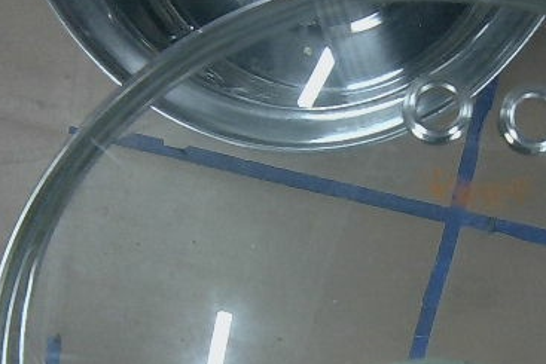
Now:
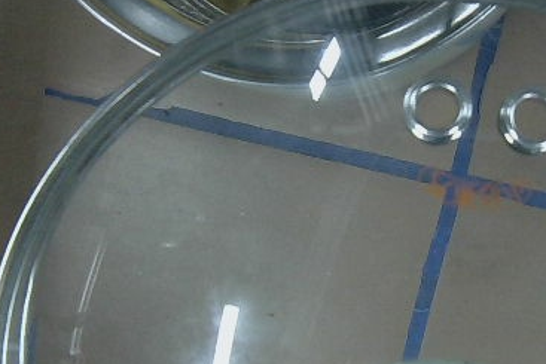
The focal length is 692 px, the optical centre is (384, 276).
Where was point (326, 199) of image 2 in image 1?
[332, 233]
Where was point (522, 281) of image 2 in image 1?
[518, 310]
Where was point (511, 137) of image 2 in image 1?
moved
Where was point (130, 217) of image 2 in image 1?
[148, 248]
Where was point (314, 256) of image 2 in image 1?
[321, 285]
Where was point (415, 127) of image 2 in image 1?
moved
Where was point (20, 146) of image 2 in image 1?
hidden
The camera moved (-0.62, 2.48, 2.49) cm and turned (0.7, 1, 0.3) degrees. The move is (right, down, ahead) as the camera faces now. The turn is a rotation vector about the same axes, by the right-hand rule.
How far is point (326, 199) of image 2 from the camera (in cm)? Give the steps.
In image 1: (332, 233)
Lens distortion: small
Without the rotation = (332, 233) rotated by (-0.7, -1, -0.3) degrees = (320, 242)
Shift in y = 242 - 199 = 43 px
Pixels from centre = 242 - 276 = -34 px
Depth = (focal length * move down - pixels from centre * move ahead) / shift = (692 * 2.48 - (-34) * 2.49) / 43 = (1716.16 - (-84.66)) / 43 = 1800.82 / 43 = 41.9 cm
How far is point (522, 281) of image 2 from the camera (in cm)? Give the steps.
In image 1: (518, 310)
Lens distortion: small
Without the rotation = (518, 310) rotated by (-0.7, -1, -0.3) degrees = (506, 318)
Shift in y = 318 - 281 = 37 px
Pixels from centre = 318 - 276 = 42 px
Depth = (focal length * move down - pixels from centre * move ahead) / shift = (692 * 2.48 - 42 * 2.49) / 37 = (1716.16 - 104.58) / 37 = 1611.58 / 37 = 43.6 cm
